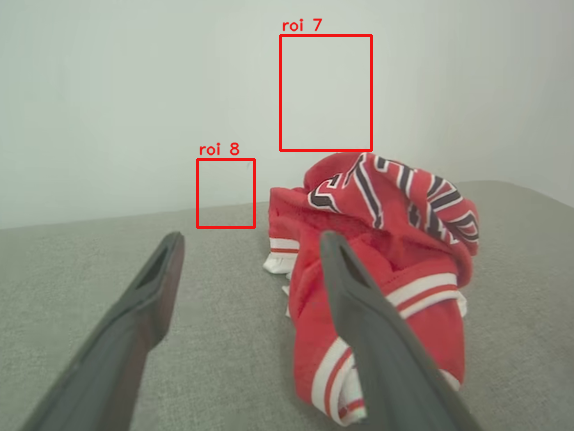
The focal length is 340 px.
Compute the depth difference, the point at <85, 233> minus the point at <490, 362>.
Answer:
9.0 cm
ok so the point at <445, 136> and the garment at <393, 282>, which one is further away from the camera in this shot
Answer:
The point at <445, 136>
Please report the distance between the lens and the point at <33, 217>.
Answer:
48.4 cm
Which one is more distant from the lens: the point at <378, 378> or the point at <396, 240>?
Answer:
The point at <396, 240>
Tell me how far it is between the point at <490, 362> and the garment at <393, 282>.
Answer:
11.8 cm
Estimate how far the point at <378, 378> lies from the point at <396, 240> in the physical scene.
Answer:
14.1 cm
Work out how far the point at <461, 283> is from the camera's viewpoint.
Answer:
22.3 cm
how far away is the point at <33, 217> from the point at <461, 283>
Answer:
57.1 cm
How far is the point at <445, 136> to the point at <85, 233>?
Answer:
70.7 cm
